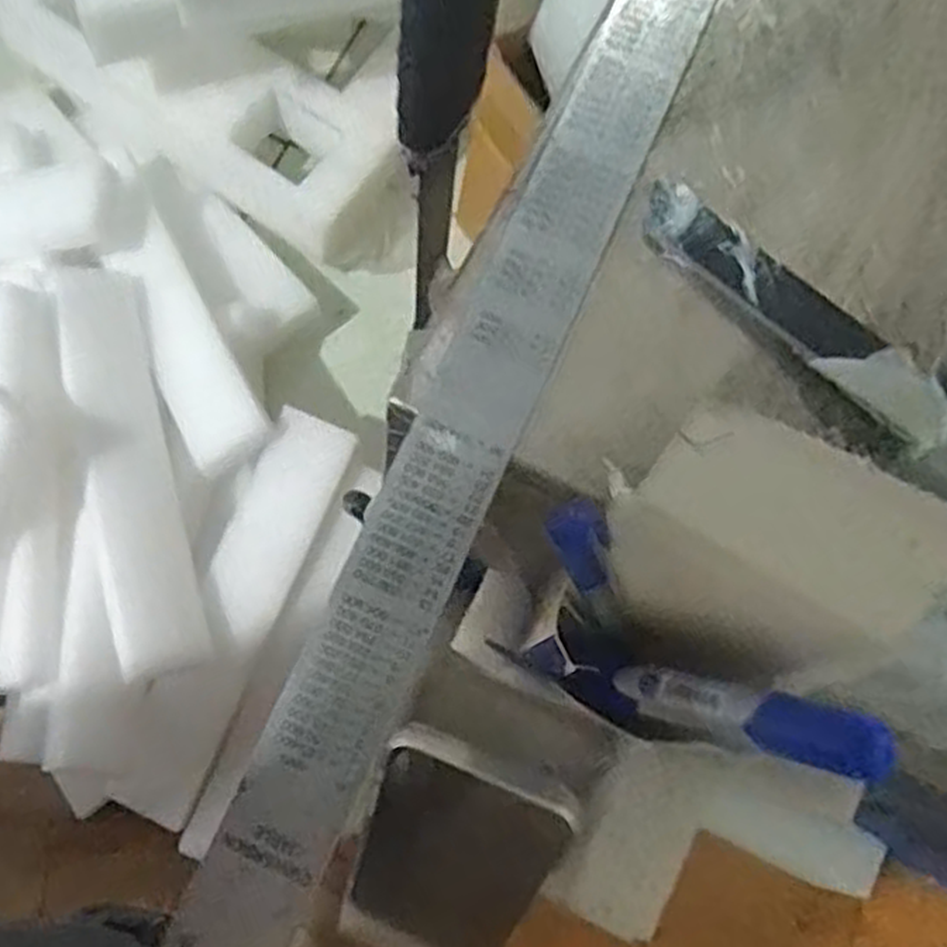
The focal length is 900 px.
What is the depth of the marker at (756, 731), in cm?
24.8
